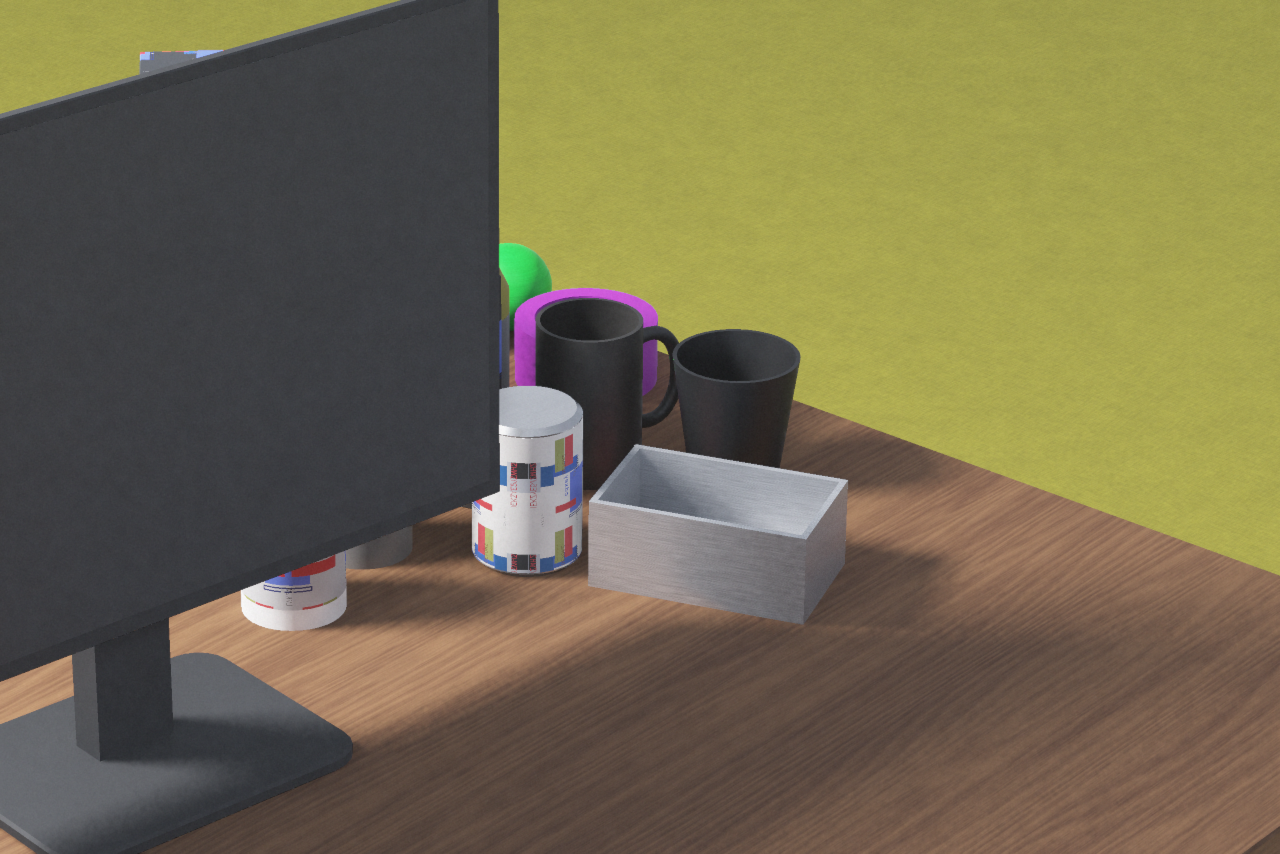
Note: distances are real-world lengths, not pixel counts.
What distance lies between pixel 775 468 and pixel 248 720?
1.383 ft

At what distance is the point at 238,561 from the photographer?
257.4cm

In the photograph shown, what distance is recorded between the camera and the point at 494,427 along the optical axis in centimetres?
268.6

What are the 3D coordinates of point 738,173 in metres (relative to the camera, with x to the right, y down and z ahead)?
(0.137, -0.354, 5.876)

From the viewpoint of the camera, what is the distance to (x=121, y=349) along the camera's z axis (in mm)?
2454

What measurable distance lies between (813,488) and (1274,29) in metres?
3.762

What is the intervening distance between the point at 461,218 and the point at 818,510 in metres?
0.365

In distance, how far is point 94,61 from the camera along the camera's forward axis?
623.5cm

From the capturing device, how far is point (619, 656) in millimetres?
2714

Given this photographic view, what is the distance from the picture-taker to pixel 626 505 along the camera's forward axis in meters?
2.768

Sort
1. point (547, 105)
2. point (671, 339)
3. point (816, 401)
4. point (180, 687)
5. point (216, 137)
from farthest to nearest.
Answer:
point (547, 105) > point (816, 401) > point (671, 339) > point (180, 687) > point (216, 137)

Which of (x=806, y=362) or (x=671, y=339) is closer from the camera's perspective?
(x=671, y=339)

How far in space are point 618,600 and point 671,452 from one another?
0.119 meters

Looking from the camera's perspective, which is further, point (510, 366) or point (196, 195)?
point (510, 366)

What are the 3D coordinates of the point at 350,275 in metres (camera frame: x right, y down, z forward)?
(-0.176, -0.092, 2.556)

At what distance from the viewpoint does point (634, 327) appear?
2.929m

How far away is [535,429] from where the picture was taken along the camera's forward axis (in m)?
2.762
